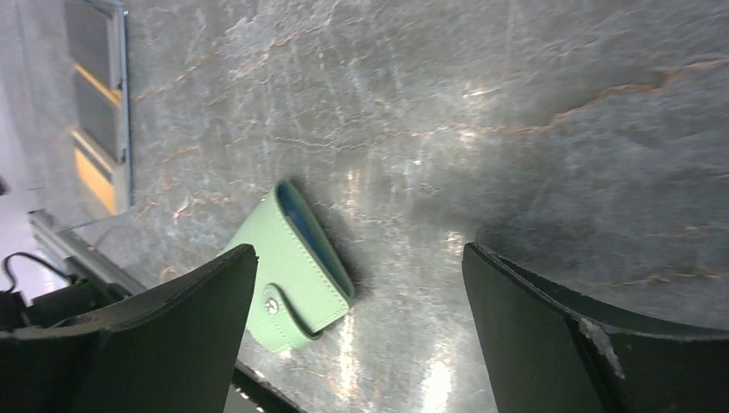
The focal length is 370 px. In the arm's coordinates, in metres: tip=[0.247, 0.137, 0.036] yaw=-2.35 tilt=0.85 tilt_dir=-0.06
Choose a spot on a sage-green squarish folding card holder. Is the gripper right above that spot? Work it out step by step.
Sage-green squarish folding card holder: at (304, 288)
Going straight down, the gripper lands at: (399, 230)
Gap right in the picture ≈ -0.049 m
Gap up in the picture ≈ -0.040 m
Picture right, in the arm's axes = (cos(yaw), sin(yaw)) = (cos(-2.35), sin(-2.35)) = (-0.703, -0.711)
Picture up, in the arm's axes = (-sin(yaw), cos(yaw)) = (0.711, -0.703)
Move = gap right × picture right + gap up × picture up = -0.049 × (-0.703, -0.711) + (-0.040) × (0.711, -0.703) = (0.006, 0.063) m
Goal = tip + move = (0.247, 0.137) + (0.006, 0.063) = (0.253, 0.200) m
Length of the move = √(0.006² + 0.063²) = 0.063 m
Lined up (within 0.02 m)? 0.063 ≥ 0.02, so no
